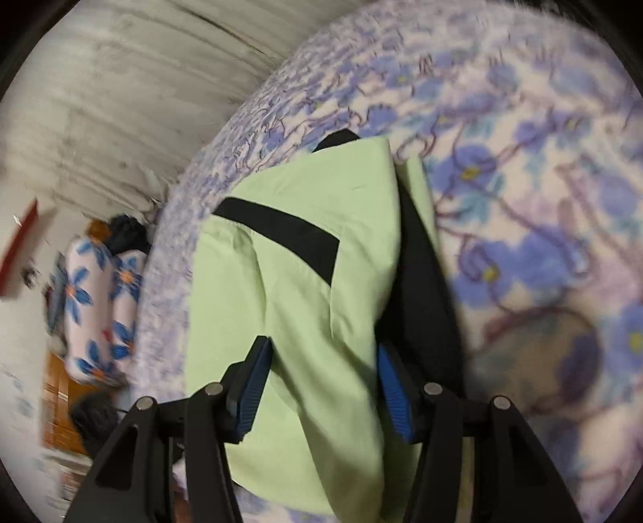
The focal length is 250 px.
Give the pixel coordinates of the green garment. column 297, row 281
